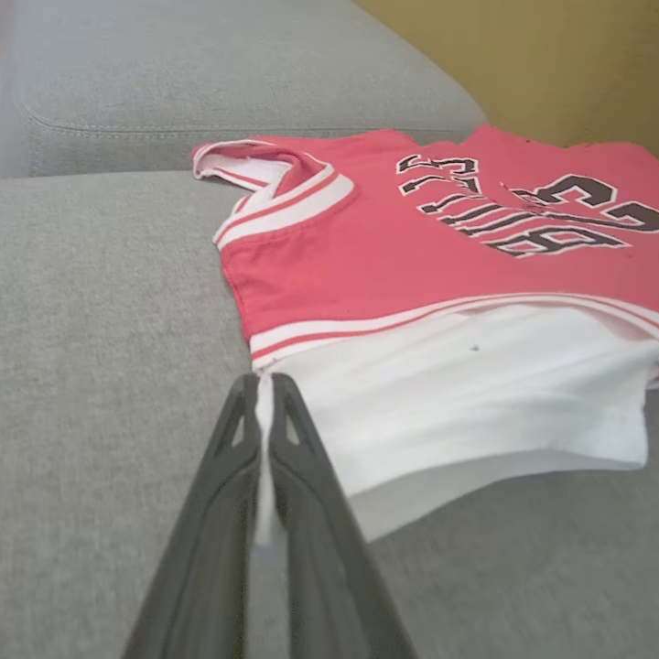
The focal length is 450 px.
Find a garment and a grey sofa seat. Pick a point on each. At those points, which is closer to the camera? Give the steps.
Garment: pixel (488, 280), depth ~ 19.1 cm
Grey sofa seat: pixel (276, 67), depth ~ 46.1 cm
Comparison: 19.1 < 46.1
Closer to the camera: garment
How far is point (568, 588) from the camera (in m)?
0.140
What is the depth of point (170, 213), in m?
0.248
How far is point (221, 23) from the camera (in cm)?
50.0
